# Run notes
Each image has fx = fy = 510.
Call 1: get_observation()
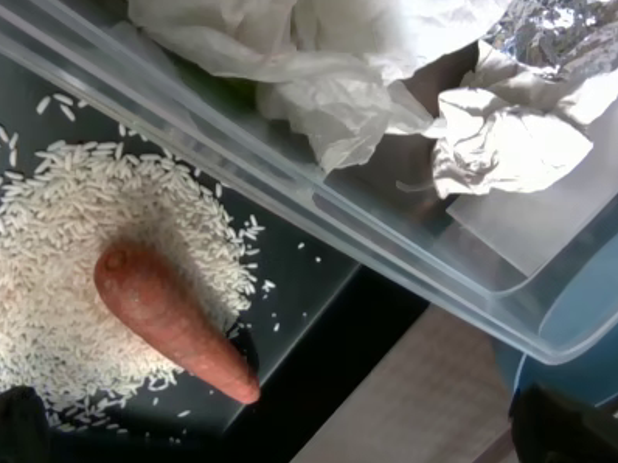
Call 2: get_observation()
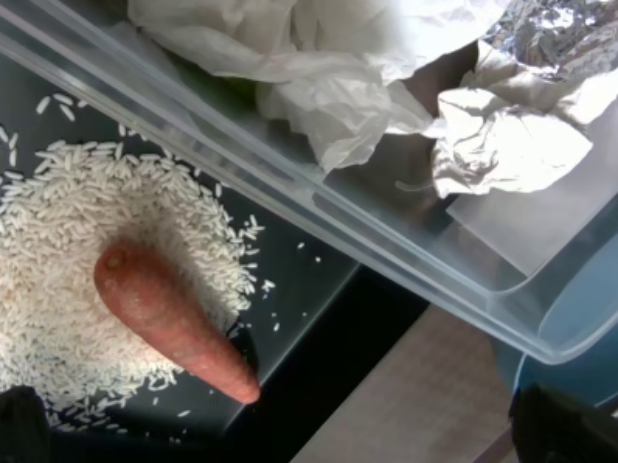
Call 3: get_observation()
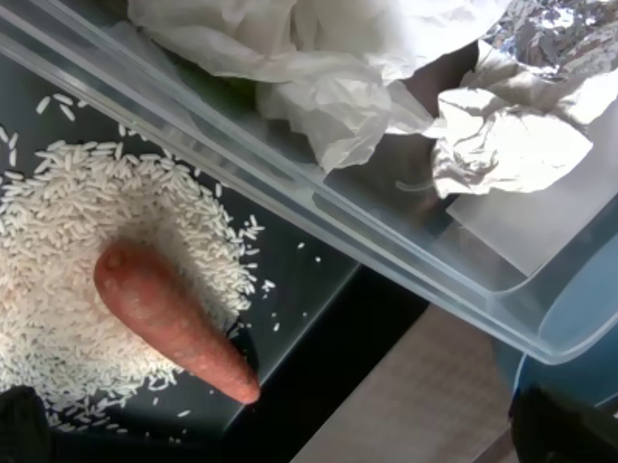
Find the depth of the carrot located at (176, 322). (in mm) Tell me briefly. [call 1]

Around 193 millimetres.

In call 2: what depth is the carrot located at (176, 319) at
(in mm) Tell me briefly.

Estimated at 193 millimetres.

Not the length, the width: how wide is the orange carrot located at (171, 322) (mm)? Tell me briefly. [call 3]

Approximately 24 millimetres.

